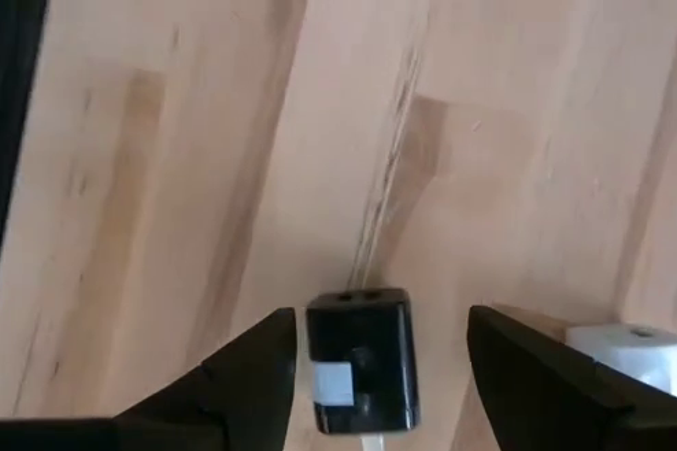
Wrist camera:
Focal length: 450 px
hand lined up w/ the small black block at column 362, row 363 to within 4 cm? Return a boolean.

true

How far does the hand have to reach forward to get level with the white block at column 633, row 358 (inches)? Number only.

0.5

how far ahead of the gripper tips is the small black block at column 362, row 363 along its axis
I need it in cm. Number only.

1.5

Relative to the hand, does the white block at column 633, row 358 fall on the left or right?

right

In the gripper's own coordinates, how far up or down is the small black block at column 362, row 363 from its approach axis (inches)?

down by 0.9

